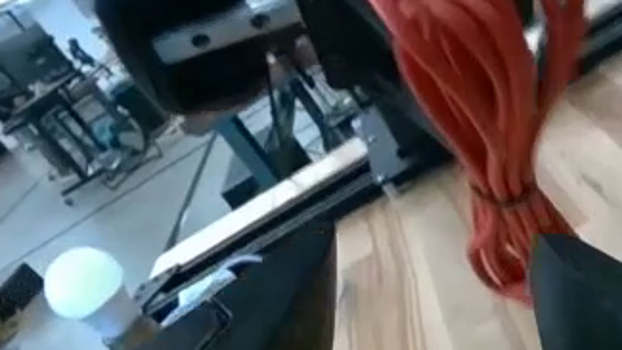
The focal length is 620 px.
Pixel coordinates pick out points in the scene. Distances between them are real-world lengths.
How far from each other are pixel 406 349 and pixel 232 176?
1850mm

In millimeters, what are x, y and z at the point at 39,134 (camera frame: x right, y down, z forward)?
(-2228, -341, 5437)

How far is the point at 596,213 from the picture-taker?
41.5 centimetres

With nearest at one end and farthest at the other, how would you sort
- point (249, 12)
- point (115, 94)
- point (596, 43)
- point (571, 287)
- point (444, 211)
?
point (571, 287) < point (249, 12) < point (444, 211) < point (596, 43) < point (115, 94)

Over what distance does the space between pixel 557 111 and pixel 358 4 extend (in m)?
0.44

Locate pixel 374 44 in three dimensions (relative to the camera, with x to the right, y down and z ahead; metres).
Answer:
(0.019, -0.039, 0.186)

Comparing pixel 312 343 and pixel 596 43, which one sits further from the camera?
pixel 596 43

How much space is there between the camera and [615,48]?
578 millimetres

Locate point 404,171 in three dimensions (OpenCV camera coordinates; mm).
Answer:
(95, -4, 613)

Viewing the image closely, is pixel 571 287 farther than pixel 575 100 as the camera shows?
No

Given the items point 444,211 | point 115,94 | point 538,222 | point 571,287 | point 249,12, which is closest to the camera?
point 571,287

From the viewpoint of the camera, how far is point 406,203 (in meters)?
0.59

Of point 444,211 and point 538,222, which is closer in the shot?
point 538,222

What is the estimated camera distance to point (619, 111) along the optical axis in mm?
497

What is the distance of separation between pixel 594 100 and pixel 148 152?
17.362 ft

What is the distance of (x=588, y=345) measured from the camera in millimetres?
80

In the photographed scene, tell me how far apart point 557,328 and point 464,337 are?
329mm

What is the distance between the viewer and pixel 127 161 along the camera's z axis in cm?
560.7

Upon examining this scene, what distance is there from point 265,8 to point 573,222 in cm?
31.4

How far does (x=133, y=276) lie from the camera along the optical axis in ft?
11.21

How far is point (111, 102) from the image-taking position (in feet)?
18.04

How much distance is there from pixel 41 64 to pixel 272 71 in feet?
17.96

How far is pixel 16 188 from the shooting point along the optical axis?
549.6 centimetres
